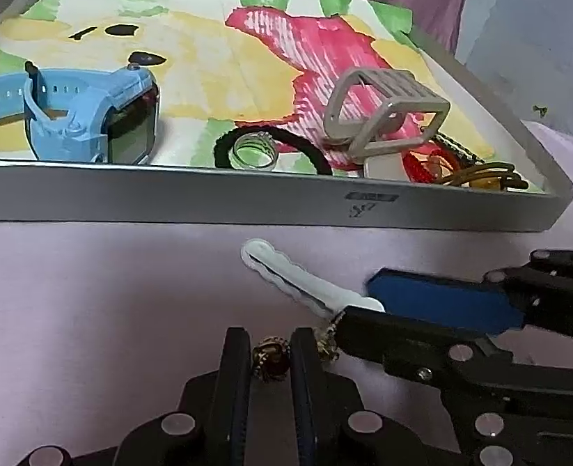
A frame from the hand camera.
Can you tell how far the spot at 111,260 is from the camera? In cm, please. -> 13.7 cm from the camera.
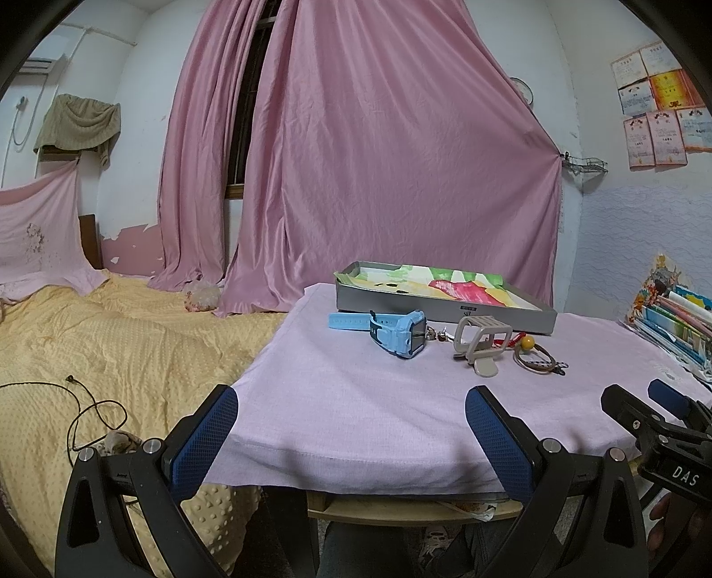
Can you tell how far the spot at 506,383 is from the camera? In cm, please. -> 22.3 cm from the camera.
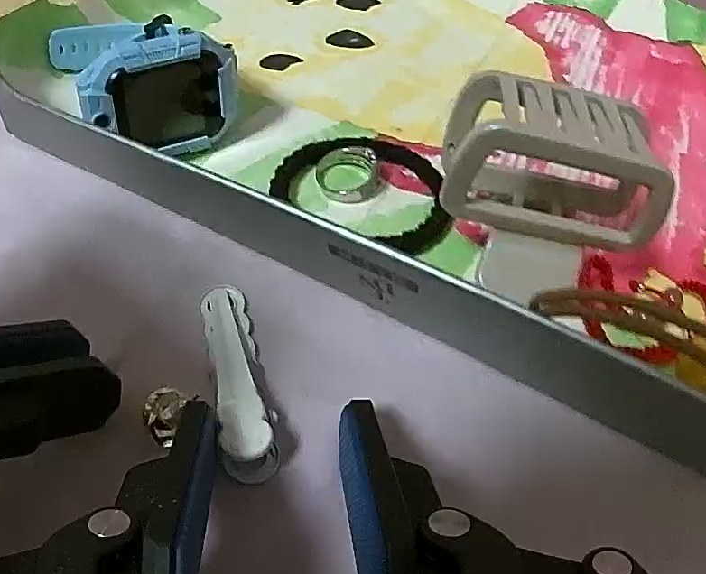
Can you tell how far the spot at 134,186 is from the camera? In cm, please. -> 16.7 cm from the camera.
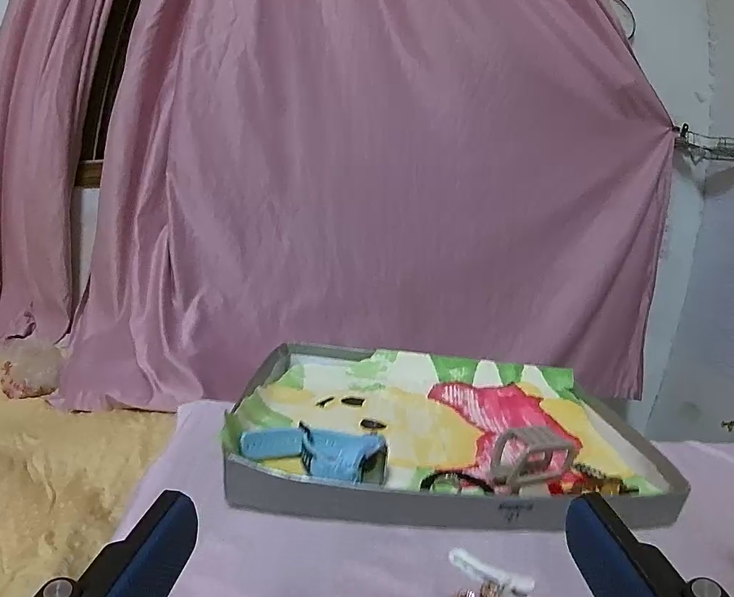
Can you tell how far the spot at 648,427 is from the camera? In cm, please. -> 133.3 cm from the camera.
